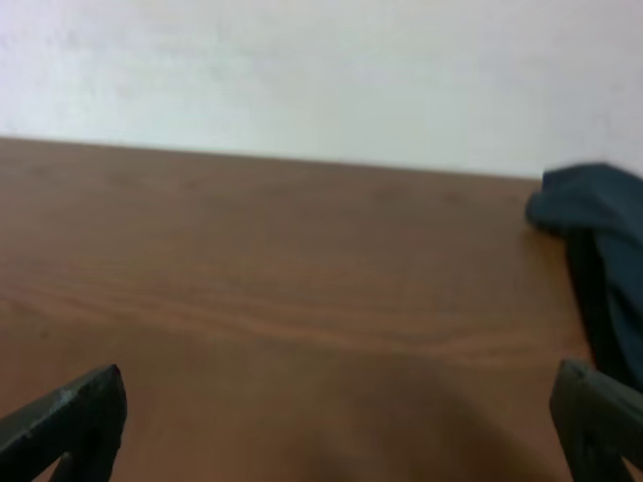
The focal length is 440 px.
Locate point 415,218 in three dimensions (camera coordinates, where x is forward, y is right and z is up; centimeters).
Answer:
(48.6, 10.6, 2.5)

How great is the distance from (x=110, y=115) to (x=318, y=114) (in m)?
0.297

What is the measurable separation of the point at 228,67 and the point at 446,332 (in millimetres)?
430

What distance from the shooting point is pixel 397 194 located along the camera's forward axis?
1.746 ft

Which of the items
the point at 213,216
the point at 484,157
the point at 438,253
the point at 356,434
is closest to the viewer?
the point at 356,434

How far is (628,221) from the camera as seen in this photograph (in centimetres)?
38.2

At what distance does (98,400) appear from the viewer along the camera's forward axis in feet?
0.290

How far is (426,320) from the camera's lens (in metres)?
0.348

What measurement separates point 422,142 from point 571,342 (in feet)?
1.075

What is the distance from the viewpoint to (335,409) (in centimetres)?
27.9

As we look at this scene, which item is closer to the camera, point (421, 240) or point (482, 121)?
point (421, 240)

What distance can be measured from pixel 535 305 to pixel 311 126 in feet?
1.188

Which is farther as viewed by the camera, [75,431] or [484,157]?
[484,157]

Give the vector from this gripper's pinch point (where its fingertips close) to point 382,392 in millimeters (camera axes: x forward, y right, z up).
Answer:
(194, 38, -67)

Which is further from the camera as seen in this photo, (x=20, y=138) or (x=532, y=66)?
(x=20, y=138)

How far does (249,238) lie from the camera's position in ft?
1.456

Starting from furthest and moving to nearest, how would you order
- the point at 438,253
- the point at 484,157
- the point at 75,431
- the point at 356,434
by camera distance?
the point at 484,157 > the point at 438,253 > the point at 356,434 > the point at 75,431

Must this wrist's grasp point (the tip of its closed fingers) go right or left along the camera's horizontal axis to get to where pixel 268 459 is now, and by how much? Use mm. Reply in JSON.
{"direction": "left", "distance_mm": 33}

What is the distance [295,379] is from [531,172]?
0.450 meters

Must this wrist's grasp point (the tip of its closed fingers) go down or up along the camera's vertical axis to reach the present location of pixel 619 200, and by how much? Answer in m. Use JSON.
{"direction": "up", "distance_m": 0.073}

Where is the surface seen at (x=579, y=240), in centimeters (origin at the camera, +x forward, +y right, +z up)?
(40.7, 24.7, 0.1)

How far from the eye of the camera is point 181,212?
48.5 centimetres

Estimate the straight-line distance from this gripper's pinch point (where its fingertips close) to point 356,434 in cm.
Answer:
18.9

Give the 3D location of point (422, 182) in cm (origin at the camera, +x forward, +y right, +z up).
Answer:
(56.3, 13.2, 7.6)

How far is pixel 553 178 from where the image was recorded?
1.574 ft

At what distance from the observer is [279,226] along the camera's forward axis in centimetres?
46.3

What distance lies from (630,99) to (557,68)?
0.100 metres
